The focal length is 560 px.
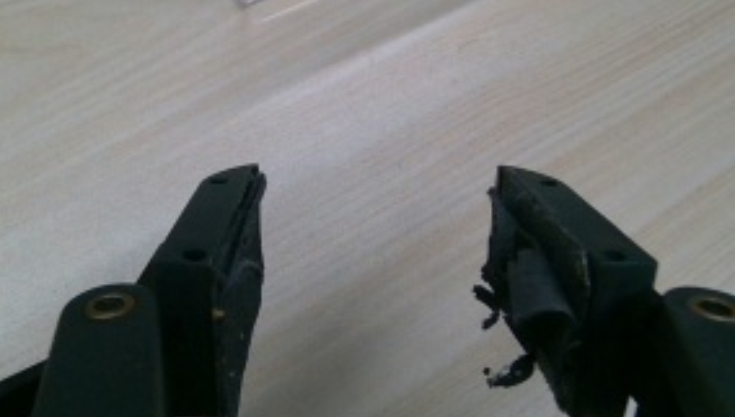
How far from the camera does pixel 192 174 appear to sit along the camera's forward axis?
0.149m

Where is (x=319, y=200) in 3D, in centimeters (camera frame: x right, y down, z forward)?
(-1.3, -0.2, 15.2)

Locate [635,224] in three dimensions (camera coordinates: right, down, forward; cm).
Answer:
(7.5, 0.4, 16.2)

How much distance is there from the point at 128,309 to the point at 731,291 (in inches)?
6.17

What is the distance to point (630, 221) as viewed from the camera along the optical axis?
163 millimetres

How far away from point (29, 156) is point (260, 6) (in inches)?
3.22

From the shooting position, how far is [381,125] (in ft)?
0.537

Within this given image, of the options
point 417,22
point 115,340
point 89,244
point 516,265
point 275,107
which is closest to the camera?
point 115,340

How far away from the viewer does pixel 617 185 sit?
167mm

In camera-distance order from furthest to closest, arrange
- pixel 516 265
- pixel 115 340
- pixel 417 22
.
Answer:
1. pixel 417 22
2. pixel 516 265
3. pixel 115 340

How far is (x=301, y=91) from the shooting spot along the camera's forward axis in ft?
0.540

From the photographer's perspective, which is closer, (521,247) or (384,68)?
(521,247)

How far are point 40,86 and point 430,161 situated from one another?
0.114 metres

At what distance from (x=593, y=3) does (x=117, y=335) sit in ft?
0.623

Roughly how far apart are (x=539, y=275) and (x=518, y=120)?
0.303ft

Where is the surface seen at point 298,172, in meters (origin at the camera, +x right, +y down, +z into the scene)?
(-0.019, -0.010, 0.154)

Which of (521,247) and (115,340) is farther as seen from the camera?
(521,247)

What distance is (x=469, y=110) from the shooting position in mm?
170

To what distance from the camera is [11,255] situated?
0.439 ft

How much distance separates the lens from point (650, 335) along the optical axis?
0.074 m

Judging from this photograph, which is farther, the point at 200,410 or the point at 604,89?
the point at 604,89

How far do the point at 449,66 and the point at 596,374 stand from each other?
4.61 inches

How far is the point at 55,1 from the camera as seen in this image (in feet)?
0.543
